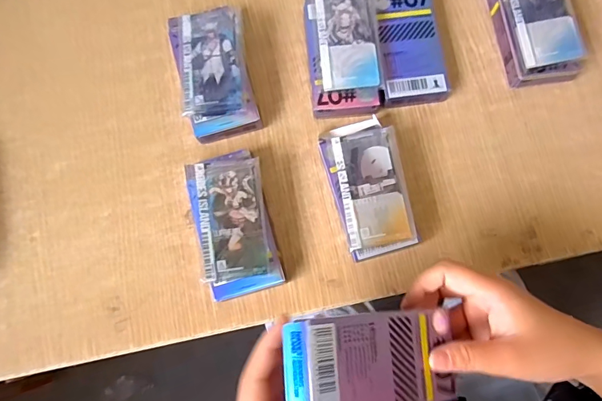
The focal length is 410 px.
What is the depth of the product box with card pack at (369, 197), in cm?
36.6
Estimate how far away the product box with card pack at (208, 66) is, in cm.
38.5
